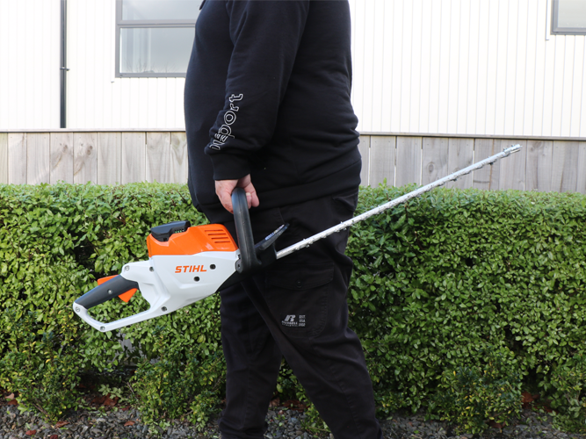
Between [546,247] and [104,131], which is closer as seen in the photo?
[546,247]

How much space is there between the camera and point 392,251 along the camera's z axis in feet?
7.53

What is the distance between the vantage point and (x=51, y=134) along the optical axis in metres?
4.09

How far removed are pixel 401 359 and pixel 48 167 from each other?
358 centimetres

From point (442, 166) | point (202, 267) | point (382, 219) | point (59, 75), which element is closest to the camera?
point (202, 267)

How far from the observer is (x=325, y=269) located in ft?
4.68

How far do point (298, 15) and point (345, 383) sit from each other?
113 cm

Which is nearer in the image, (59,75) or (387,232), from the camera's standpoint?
(387,232)

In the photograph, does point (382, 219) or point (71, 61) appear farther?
point (71, 61)

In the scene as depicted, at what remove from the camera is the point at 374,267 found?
7.62ft

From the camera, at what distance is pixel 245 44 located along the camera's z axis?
126 centimetres

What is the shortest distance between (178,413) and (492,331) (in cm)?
169

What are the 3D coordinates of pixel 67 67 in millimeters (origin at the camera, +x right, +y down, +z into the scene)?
(-2896, -1955, 5605)

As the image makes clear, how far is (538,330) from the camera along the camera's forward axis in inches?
92.2

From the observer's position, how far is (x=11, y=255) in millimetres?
2437

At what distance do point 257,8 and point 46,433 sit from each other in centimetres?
228

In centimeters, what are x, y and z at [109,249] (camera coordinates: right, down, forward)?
(-101, 17, 240)

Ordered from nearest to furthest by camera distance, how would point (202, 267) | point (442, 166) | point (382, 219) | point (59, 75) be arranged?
point (202, 267) → point (382, 219) → point (442, 166) → point (59, 75)

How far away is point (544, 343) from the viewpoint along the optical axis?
2340mm

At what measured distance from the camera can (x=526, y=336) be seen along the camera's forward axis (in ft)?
7.65

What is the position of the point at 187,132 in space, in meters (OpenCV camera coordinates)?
(-0.37, -0.31, 1.54)

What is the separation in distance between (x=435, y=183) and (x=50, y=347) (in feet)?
7.00

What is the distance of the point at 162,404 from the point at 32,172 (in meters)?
2.90
